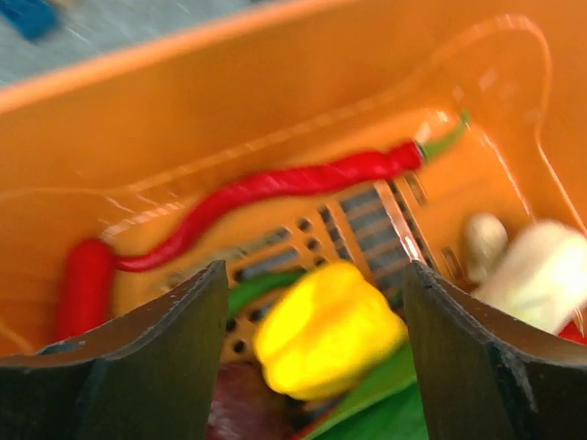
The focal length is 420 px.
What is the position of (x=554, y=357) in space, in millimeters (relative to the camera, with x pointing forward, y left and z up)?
(63, -41, -22)

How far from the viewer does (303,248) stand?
1.042ft

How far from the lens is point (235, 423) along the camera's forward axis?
241 mm

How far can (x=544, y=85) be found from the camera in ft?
0.871

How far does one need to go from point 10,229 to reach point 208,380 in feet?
0.557

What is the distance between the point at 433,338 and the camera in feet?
0.348

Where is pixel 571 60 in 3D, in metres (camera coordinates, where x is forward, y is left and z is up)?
(0.242, -0.168, 0.096)

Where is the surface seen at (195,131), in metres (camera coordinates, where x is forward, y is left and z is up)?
(0.249, 0.057, 0.051)

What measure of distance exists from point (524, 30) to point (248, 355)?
277mm

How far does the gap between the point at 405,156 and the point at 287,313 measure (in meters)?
0.147

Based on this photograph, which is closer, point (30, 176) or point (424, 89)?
point (30, 176)

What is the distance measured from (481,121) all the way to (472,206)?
69mm

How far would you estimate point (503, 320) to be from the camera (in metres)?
0.089

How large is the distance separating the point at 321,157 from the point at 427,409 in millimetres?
236

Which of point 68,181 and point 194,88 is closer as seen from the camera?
point 194,88

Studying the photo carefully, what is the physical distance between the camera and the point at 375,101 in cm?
30.2

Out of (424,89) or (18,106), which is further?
(424,89)

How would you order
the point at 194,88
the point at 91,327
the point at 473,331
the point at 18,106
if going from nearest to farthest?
the point at 473,331, the point at 18,106, the point at 194,88, the point at 91,327

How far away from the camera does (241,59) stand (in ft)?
0.679

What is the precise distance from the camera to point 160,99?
8.28 inches

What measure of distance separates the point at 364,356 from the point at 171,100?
0.168 metres

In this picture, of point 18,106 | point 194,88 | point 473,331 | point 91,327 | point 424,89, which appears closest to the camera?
point 473,331

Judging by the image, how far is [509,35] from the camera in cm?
25.7
